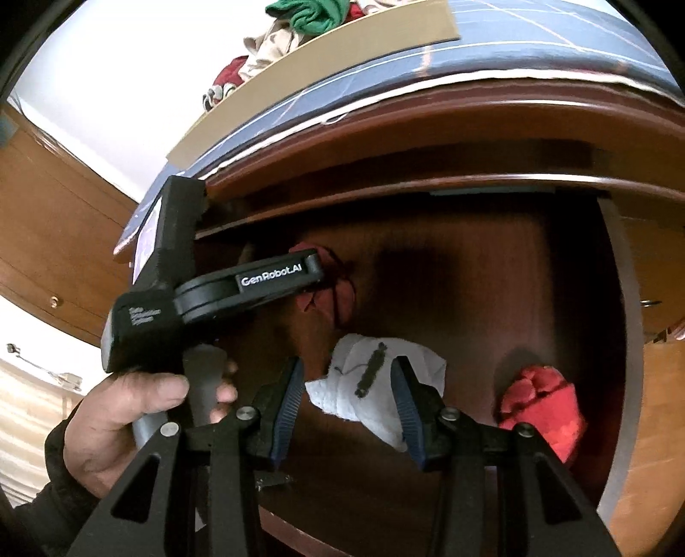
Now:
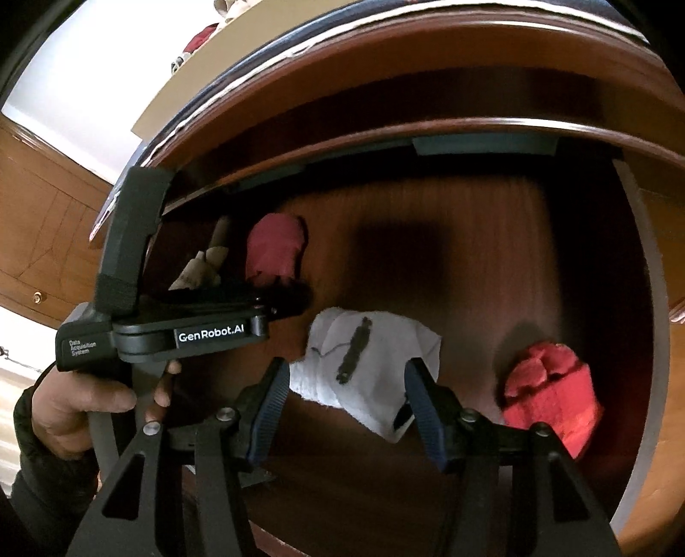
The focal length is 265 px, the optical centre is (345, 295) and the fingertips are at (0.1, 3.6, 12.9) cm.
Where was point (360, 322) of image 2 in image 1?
[377, 346]
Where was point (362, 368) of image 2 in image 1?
[378, 385]
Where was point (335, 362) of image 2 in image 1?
[354, 380]
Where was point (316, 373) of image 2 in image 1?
[337, 389]
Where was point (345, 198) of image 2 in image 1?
[365, 230]
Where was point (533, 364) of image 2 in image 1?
[524, 383]
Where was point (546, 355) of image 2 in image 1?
[536, 376]
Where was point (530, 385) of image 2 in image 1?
[521, 401]
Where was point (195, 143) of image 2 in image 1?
[235, 183]
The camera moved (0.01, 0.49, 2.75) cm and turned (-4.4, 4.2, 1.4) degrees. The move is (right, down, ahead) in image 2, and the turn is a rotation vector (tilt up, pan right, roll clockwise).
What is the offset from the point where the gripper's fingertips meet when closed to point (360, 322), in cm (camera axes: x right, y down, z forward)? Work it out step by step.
Same point in image 1: (377, 346)
Lens distortion: small
Without the rotation = (377, 346) rotated by (4.4, -4.2, -1.4) degrees = (358, 324)
Parallax in x = 358 - 360 = -2 px, too small to triangulate
Depth by eye ~ 18.0 cm
Right of the camera = (x - centre x) * depth / focal length = (360 - 345) * 18.0 / 265 = 1.0 cm
Down from the camera = (y - centre y) * depth / focal length = (322 - 295) * 18.0 / 265 = 1.8 cm
Offset = (right, down, depth) - fingertips = (1.0, 1.8, 18.0) - (0.1, 3.6, 12.9) = (0.9, -1.8, 5.1) cm
Is that point where the fingertips would close? no
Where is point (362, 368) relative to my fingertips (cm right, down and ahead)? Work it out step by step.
Same point in image 1: (378, 385)
Lens distortion: small
Without the rotation = (378, 385) rotated by (4.4, -4.2, -1.4) degrees = (360, 362)
Parallax in y = 362 - 368 = -6 px, too small to triangulate
Depth by eye ~ 16.8 cm
Right of the camera ~ 1.1 cm
Down from the camera ~ 4.8 cm
Offset = (right, down, depth) - fingertips = (1.1, 4.8, 16.8) - (0.1, 3.6, 12.9) = (1.0, 1.2, 3.9) cm
Is that point where the fingertips would close? no
